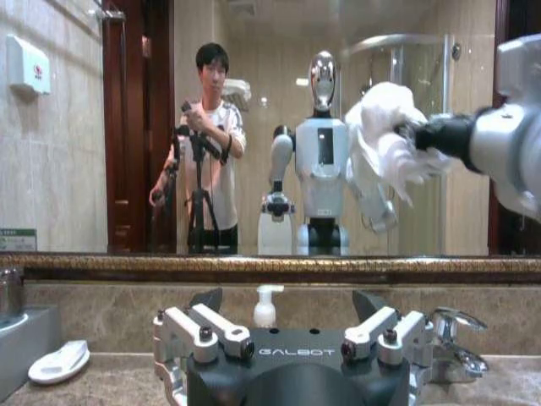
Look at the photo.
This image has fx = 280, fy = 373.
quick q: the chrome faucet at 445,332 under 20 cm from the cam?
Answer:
No
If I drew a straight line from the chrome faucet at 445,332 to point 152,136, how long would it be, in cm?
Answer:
Around 198.2 cm
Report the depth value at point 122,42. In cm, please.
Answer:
Around 191.5 cm
